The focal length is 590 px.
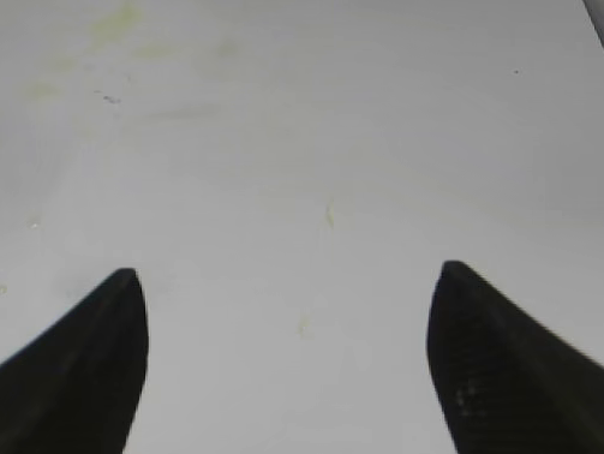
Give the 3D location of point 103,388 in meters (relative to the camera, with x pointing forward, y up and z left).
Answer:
(0.097, -0.026, 0.032)

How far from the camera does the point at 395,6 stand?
528 mm

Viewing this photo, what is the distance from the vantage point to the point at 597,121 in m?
0.461

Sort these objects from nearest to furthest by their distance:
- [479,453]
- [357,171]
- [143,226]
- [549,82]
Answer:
[479,453], [143,226], [357,171], [549,82]

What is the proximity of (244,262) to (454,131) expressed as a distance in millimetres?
195

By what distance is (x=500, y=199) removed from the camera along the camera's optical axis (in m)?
0.410

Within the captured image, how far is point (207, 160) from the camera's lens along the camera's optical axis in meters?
0.409

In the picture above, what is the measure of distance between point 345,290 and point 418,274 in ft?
0.159

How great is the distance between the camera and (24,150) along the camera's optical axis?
15.77 inches

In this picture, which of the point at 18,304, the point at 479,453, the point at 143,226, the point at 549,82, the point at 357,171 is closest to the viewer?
the point at 479,453

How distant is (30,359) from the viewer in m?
0.085

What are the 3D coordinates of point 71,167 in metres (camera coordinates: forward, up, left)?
(0.396, 0.040, 0.155)

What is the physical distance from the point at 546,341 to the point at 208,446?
0.815 ft

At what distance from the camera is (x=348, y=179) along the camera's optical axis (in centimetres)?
41.0

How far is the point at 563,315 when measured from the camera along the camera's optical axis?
36.4 centimetres

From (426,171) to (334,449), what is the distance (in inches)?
7.95

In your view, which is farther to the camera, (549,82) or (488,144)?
(549,82)

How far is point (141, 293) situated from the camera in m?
0.116

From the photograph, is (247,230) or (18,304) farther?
(247,230)

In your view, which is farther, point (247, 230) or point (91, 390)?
point (247, 230)

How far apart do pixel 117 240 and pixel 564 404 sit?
0.327 metres

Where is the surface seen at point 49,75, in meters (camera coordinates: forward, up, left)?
(0.443, 0.116, 0.192)

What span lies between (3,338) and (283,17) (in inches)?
13.25
